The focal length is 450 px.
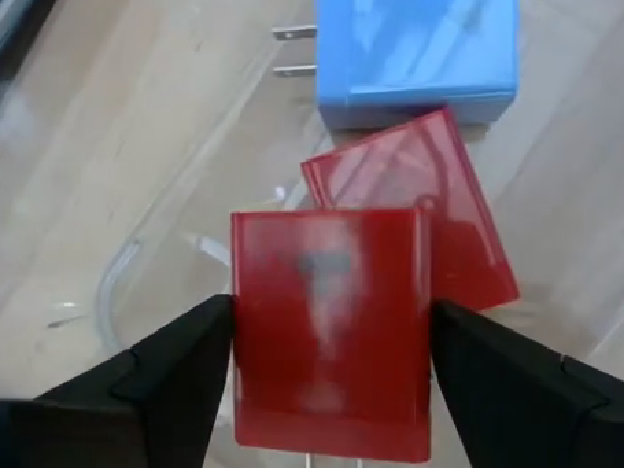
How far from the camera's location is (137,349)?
7.3 cm

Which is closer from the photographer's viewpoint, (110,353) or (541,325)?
(541,325)

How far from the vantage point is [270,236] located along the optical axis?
4.01 inches

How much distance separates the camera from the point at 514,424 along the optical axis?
7.3 cm

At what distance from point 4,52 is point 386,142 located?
0.17 m

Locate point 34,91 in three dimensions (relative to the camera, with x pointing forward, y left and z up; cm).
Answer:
(17.6, 11.4, 5.9)

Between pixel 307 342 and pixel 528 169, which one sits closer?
pixel 307 342

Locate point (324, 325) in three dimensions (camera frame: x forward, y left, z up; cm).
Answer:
(9.9, -0.3, -2.0)

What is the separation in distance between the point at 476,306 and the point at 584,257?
50 millimetres

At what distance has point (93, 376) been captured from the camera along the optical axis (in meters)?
0.06

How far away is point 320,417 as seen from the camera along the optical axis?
98 mm

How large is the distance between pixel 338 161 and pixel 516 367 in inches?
2.94

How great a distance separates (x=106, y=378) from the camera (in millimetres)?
62

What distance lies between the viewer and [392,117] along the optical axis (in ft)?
0.46

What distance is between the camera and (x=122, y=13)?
17.1 centimetres

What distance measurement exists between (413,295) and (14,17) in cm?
19.0

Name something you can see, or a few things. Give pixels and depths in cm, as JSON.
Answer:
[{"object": "red block", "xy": [324, 328], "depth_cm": 9.9}, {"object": "pale blue cube", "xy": [414, 48], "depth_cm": 12.7}]
